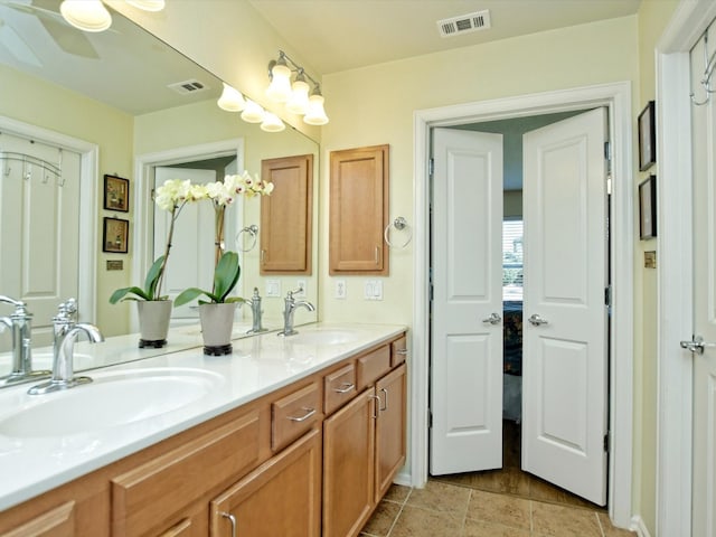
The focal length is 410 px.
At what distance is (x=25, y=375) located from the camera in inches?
43.1

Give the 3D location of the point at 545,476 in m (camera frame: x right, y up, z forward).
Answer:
(1.06, -1.17, 2.34)

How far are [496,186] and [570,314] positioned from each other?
2.79ft

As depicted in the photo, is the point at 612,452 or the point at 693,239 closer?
the point at 693,239

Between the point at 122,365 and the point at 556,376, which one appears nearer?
the point at 122,365

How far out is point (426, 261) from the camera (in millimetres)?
2379

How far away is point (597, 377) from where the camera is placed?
6.97 feet

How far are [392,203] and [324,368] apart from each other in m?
1.28

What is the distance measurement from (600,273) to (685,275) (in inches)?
21.8

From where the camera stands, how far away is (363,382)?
177cm

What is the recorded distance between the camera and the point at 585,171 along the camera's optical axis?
2.18m

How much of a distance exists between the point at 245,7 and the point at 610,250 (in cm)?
212

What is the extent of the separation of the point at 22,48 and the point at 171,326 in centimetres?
98

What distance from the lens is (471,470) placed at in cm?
245

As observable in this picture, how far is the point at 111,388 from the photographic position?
43.8 inches

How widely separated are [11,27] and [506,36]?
2.12m

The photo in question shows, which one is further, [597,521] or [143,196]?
[597,521]

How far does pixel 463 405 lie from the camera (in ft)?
8.00

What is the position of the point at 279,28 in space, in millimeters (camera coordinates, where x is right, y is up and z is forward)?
(-412, 1253, 2164)

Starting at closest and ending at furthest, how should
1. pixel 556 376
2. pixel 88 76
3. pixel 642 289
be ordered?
1. pixel 88 76
2. pixel 642 289
3. pixel 556 376

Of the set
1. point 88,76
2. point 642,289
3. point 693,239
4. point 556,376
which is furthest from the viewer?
point 556,376

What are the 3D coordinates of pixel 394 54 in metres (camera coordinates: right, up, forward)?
(0.21, 1.23, 2.39)

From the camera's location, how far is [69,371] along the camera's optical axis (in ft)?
3.48
